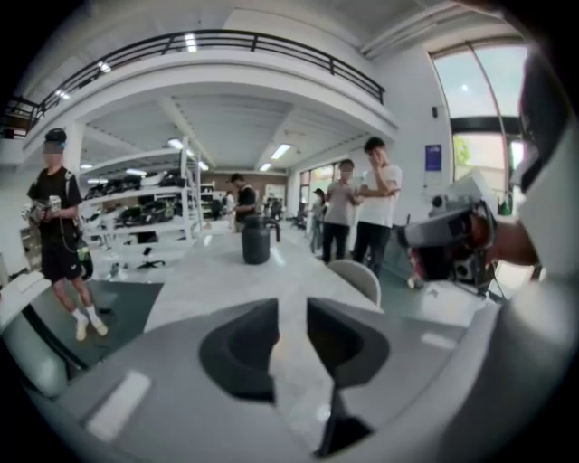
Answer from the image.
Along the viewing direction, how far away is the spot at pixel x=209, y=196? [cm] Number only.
547.0
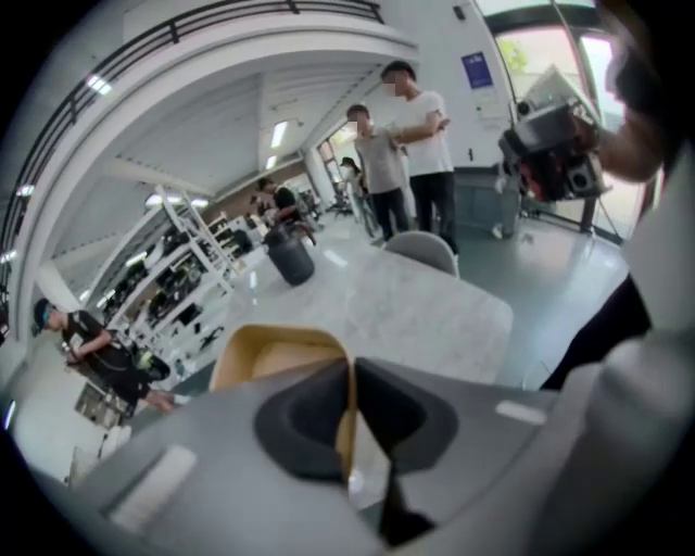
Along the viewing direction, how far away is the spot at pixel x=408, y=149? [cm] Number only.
101.7
